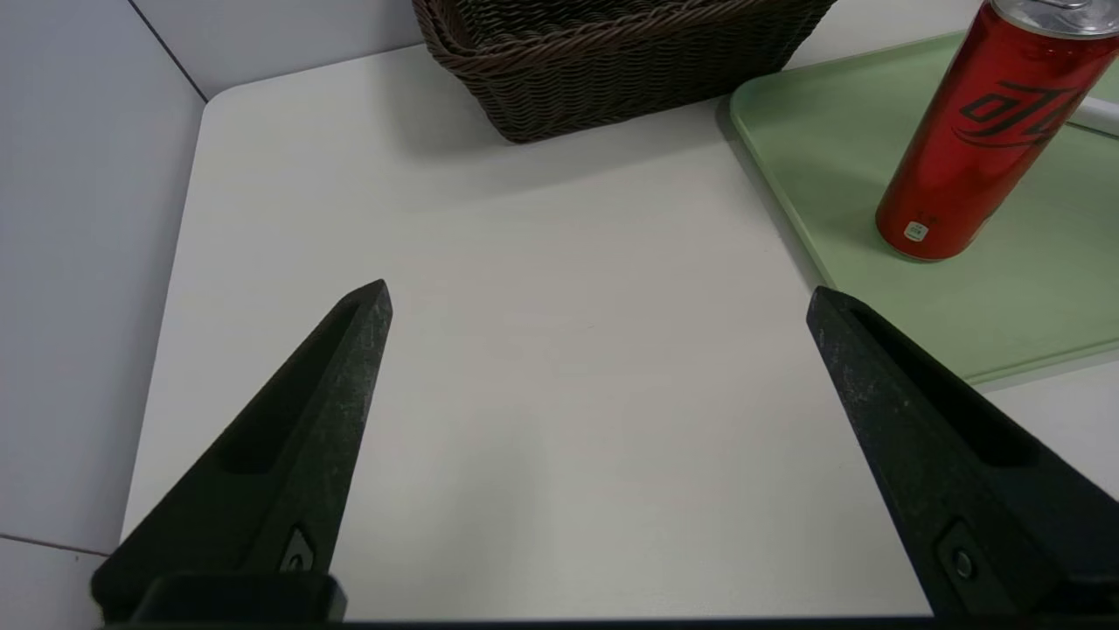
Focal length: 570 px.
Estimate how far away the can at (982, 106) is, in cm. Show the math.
True span ≈ 5.9 cm
Endpoints: (943, 76), (1041, 152)
Span in the image = √((1041 - 943)² + (152 - 76)²) = 124 px
Depth = focal length · true span / span in the image = 570 · 5.9 / 124 = 27.1 cm
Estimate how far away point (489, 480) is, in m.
0.30
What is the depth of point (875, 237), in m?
0.36
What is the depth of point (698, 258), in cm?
36.4
